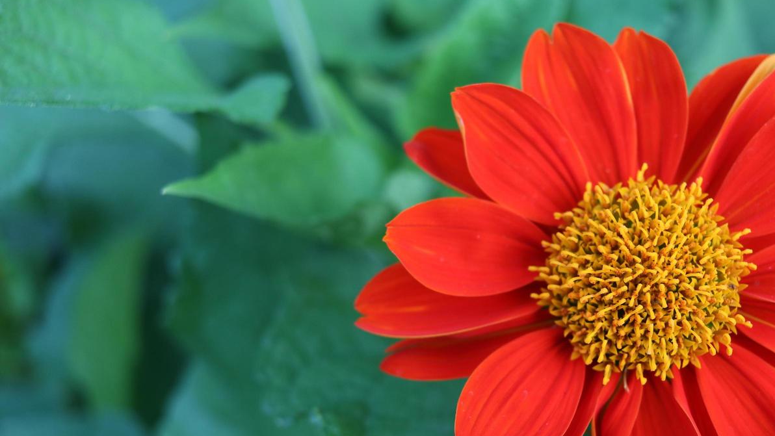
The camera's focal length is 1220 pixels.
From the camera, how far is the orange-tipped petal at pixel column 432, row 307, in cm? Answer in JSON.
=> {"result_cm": 16.4}
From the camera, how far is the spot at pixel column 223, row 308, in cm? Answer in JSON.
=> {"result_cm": 22.4}
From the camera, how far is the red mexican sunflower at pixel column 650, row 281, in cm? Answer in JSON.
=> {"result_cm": 16.5}
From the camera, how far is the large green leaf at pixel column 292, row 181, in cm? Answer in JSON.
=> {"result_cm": 20.0}
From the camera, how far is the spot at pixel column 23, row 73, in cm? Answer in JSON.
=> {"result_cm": 16.8}
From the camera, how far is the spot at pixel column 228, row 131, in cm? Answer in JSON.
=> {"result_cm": 20.8}
